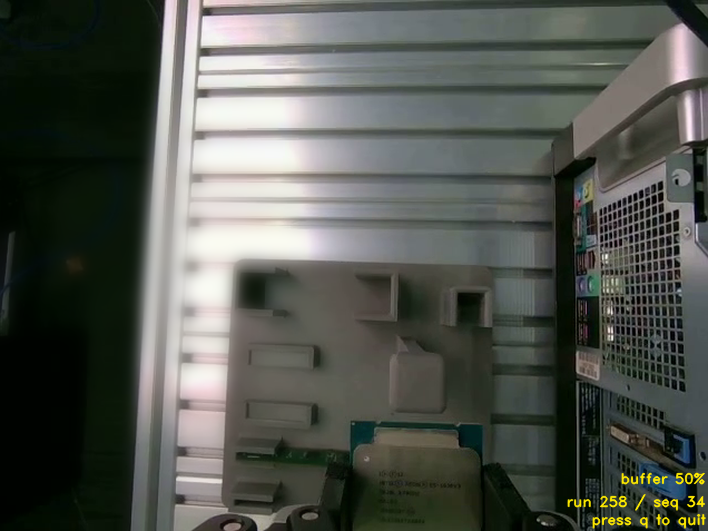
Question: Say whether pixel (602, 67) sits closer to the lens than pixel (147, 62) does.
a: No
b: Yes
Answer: b: Yes

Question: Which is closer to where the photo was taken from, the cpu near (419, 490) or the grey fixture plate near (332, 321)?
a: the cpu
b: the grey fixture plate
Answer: a: the cpu

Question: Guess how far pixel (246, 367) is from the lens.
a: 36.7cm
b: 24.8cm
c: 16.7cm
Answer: a: 36.7cm

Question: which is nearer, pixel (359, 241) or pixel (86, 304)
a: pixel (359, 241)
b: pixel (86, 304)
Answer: a: pixel (359, 241)

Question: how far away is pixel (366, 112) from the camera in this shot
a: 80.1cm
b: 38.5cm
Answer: b: 38.5cm

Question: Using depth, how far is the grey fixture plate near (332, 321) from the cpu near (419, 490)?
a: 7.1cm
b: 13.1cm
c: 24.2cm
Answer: c: 24.2cm

